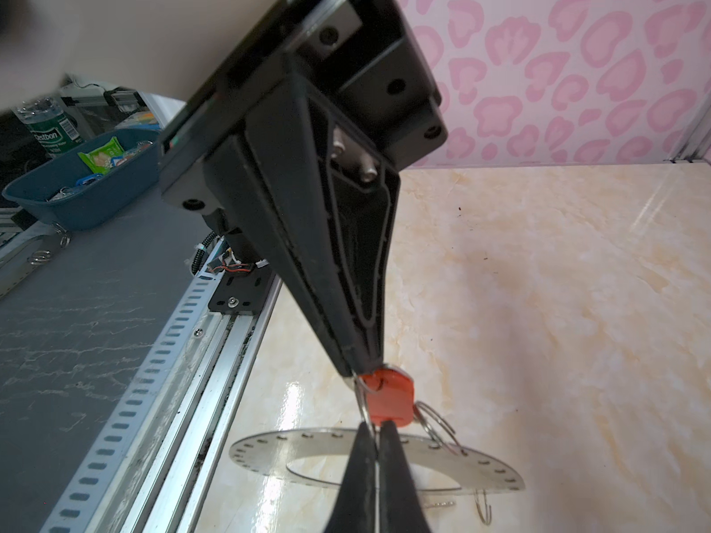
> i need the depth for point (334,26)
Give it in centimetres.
The camera is 8.6 cm from point (334,26).
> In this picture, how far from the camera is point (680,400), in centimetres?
The depth is 26.2 cm.
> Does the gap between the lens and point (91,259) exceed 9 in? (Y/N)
Y
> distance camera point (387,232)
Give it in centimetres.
12.2 cm or so.
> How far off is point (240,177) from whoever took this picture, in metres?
Its depth is about 0.094 m.
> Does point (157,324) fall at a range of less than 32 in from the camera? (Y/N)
Y
